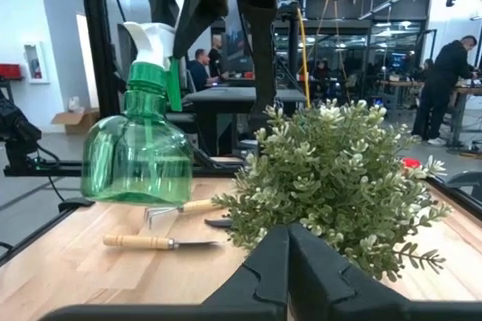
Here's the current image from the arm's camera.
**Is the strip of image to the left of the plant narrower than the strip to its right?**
No

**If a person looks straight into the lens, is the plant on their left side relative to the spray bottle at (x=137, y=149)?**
Yes

